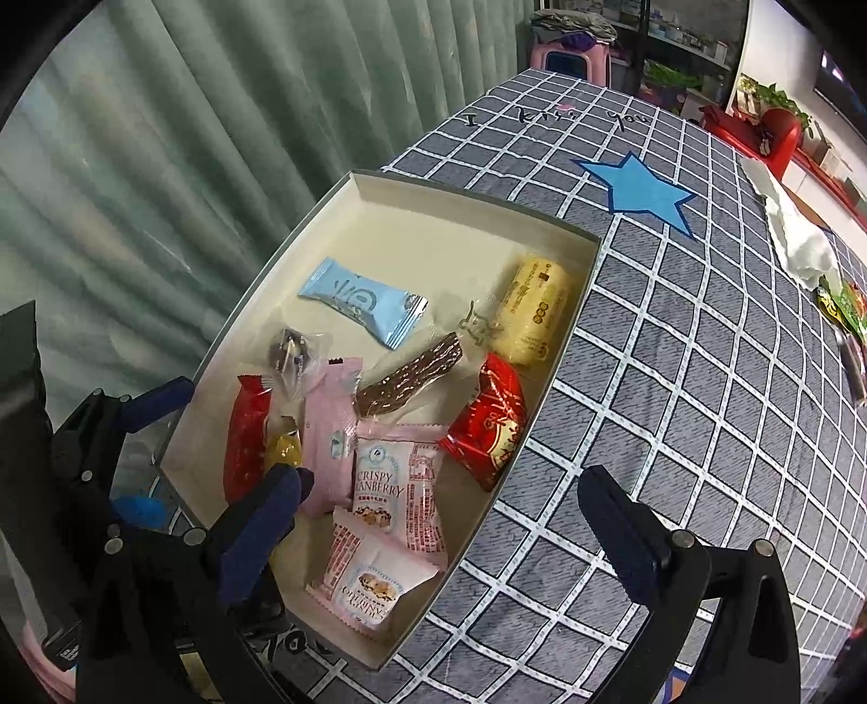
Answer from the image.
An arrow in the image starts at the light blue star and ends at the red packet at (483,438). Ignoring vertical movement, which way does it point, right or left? left
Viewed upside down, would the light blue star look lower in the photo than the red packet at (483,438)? yes
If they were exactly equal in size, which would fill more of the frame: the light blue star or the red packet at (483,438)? the red packet
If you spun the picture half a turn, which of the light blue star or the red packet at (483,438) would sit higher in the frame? the red packet
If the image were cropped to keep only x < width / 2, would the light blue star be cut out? yes
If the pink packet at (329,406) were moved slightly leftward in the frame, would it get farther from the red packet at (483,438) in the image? yes
